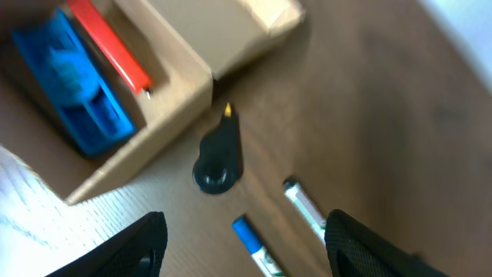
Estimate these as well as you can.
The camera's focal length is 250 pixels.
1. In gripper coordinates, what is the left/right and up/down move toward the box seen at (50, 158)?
left 15.3cm and down 2.5cm
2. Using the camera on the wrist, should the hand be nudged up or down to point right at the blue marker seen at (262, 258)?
down
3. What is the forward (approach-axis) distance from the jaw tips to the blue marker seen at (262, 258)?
11.6cm
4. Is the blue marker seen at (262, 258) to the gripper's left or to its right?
right
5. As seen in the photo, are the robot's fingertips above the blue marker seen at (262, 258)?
yes
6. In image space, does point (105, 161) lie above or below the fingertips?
above
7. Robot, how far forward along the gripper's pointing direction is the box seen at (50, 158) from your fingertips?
9.7cm
